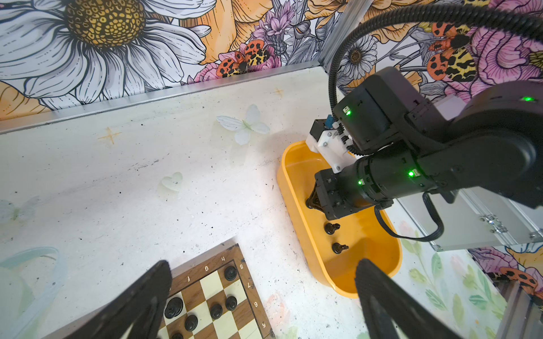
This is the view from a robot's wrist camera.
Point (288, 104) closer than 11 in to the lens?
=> No.
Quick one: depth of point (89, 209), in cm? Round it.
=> 28 cm, roughly.
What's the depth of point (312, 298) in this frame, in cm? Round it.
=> I'd say 31 cm.
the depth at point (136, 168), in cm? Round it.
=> Its depth is about 33 cm.
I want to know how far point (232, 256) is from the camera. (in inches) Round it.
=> I'd say 12 in.
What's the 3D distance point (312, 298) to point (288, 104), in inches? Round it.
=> Roughly 16 in in a straight line.
